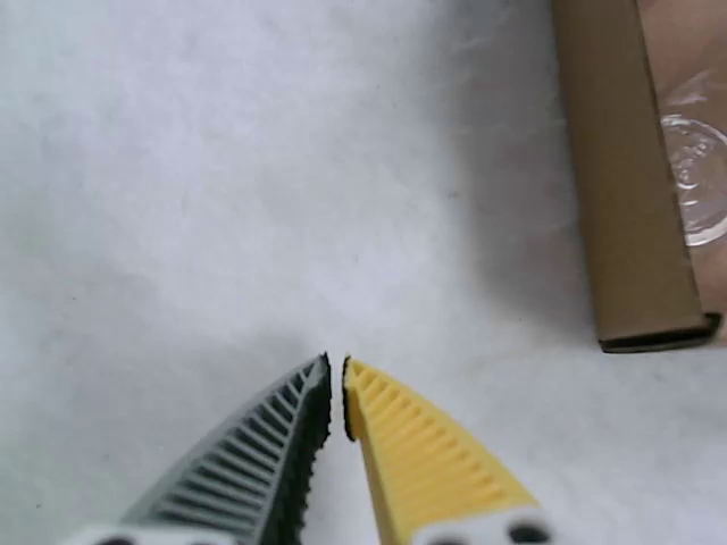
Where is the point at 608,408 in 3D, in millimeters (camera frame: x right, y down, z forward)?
(81, 44, 164)

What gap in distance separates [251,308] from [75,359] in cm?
6.0

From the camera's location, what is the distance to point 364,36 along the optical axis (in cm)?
17.9

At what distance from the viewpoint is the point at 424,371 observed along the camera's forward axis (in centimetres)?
16.7

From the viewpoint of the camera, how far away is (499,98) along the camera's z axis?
176 mm

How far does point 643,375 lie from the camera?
0.165m

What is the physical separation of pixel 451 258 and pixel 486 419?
0.053 meters

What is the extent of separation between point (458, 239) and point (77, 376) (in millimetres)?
134

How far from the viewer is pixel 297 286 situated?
17.1 centimetres

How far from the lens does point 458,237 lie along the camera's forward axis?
0.564 ft

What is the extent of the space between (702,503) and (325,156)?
0.165 meters

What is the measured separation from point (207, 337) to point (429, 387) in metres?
0.075

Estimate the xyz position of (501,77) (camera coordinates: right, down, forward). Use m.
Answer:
(0.050, -0.065, 0.176)

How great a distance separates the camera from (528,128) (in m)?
0.175

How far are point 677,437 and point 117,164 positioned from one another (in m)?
0.205

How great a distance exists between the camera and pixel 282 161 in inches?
6.92

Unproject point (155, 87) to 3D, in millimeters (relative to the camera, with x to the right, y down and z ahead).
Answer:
(-70, -63, 180)

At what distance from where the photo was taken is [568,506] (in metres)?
0.162
